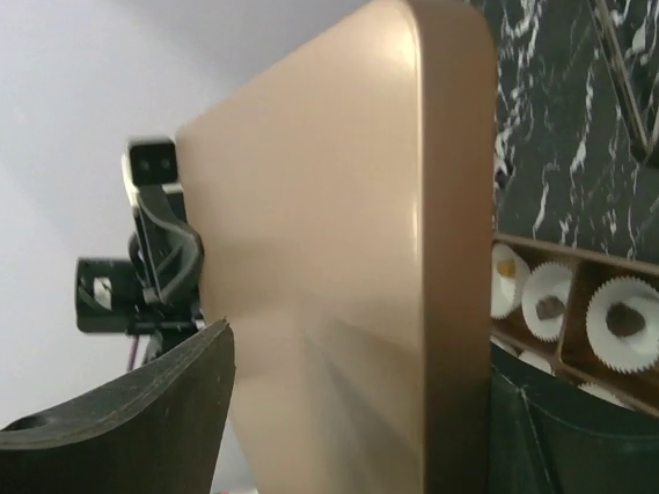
Tell me the distance between the camera and the point at (630,286). A rough figure will do.
=> 16 inches.
Which is nearer to us in this shot, the point at (165,24) or the point at (635,13)?
=> The point at (635,13).
Which object lies further away from the lens, the point at (197,293) or the point at (74,341)?
=> The point at (74,341).
